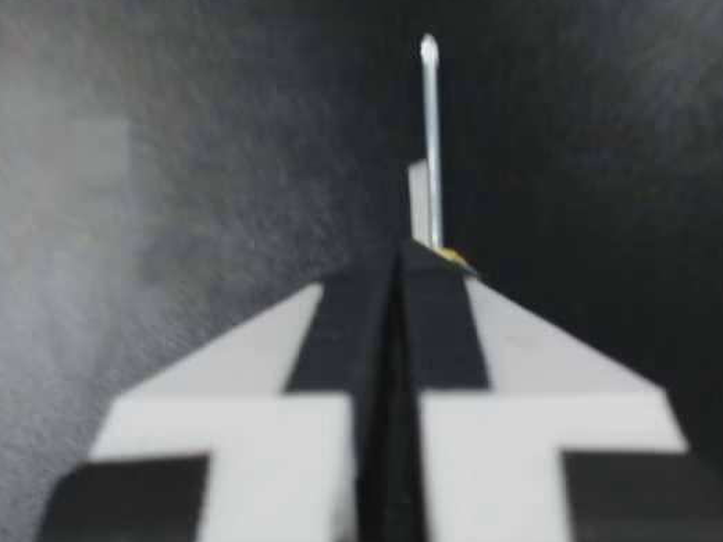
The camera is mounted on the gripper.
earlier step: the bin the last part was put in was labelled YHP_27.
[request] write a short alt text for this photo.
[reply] blurry wrist-camera view of a black and white gripper over a dark surface, with a slim metal rod just beyond its tips.
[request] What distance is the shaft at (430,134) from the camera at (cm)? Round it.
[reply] 29
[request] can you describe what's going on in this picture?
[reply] a black and white gripper reaches in from the bottom of the frame over a dark surface. just past its tips there's a thin metal rod with a pointed end, with a bit of yellow at its base and a pale strip beside it. the image is fairly blurry, and there's a soft glare on the left.
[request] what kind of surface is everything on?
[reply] it's a plain, dark, nearly black surface with some light reflecting off the left side.
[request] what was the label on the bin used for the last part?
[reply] YHP_27
